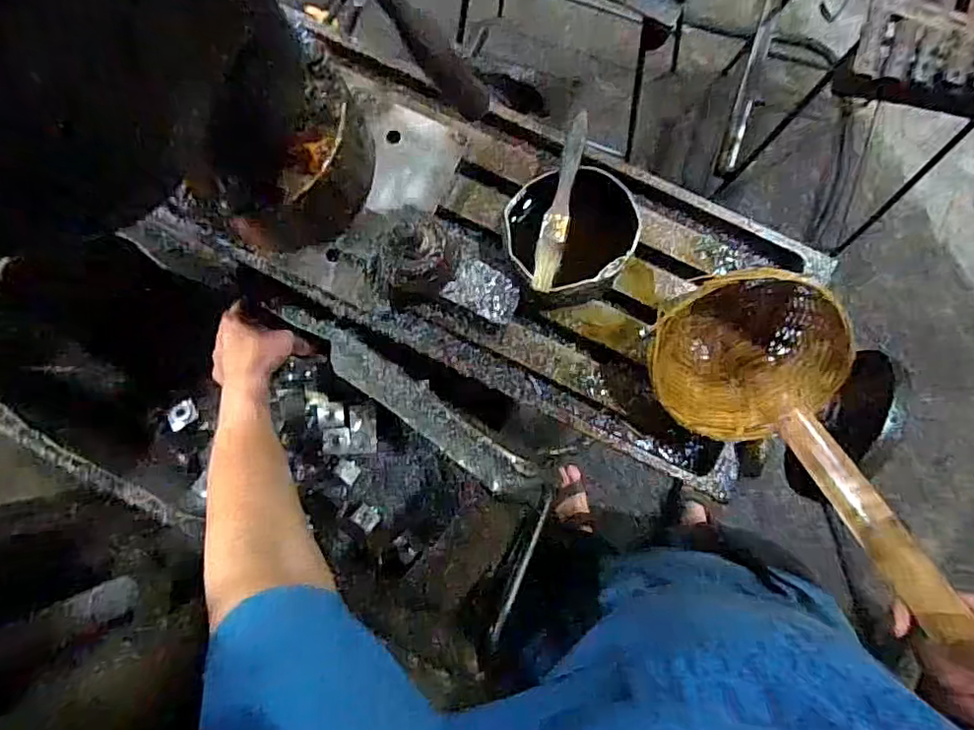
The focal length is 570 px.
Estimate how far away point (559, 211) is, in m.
0.45
